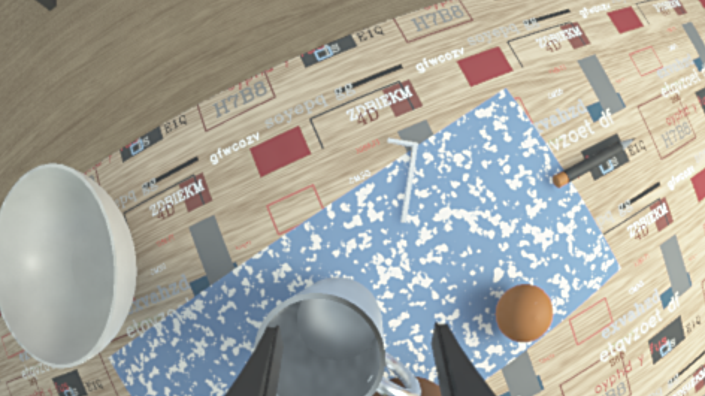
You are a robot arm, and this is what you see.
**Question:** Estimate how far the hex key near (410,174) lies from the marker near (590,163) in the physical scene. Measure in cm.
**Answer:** About 16.6 cm apart.

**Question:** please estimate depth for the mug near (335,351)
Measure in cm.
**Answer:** The camera is 30.2 cm from the mug near (335,351).

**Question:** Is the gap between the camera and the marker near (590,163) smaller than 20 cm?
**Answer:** No.

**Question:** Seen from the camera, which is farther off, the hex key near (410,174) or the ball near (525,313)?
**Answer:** The hex key, it's more distant.

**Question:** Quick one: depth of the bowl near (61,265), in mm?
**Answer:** Maybe 322 mm.

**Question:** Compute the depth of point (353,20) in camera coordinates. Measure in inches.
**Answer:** About 47.0 in from the camera.

